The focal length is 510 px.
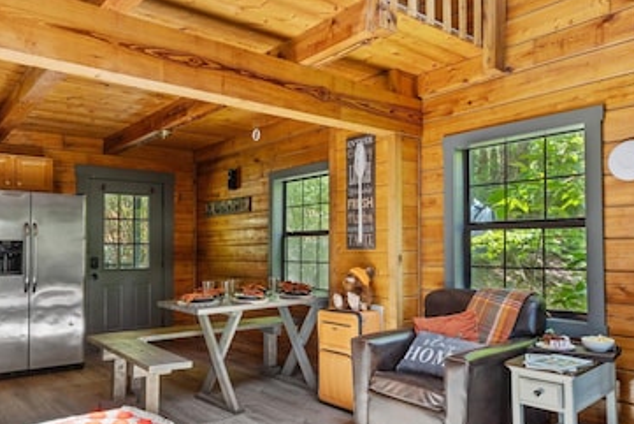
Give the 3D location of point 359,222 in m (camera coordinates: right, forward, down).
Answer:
(0.35, 4.33, 0.10)

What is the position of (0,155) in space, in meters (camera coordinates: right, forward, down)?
(-3.34, 5.32, -0.58)

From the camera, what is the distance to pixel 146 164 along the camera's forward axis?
264 inches

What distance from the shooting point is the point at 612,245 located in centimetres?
314

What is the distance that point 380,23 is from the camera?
2840 millimetres

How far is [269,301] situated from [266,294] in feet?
0.94

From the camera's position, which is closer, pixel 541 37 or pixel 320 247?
pixel 541 37

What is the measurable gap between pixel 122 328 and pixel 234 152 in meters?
2.65

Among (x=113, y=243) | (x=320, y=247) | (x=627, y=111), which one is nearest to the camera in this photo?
(x=627, y=111)

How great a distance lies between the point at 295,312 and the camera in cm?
529

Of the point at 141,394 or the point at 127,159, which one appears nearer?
the point at 141,394

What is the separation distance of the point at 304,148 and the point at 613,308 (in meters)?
3.33

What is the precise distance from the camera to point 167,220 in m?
6.82

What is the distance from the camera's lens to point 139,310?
21.2 feet

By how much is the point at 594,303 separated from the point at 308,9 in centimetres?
244

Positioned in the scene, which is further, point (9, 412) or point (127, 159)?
point (127, 159)

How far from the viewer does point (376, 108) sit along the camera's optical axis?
3.97m

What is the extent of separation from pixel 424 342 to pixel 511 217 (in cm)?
120

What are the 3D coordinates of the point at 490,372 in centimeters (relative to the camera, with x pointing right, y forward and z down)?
(93, 272, 86)

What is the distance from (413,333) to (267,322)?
172 centimetres

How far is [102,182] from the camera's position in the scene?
6343 mm

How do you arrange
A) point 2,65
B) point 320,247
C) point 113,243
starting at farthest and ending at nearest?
point 113,243
point 320,247
point 2,65

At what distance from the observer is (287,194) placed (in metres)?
5.84
